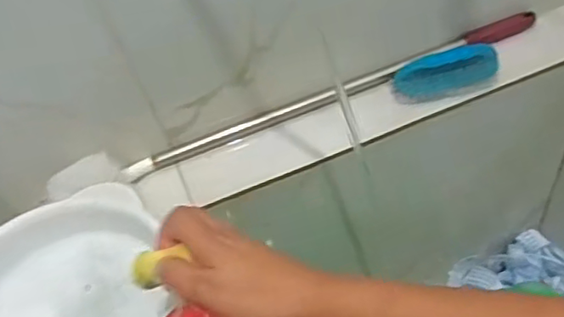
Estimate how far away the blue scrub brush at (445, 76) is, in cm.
68.3
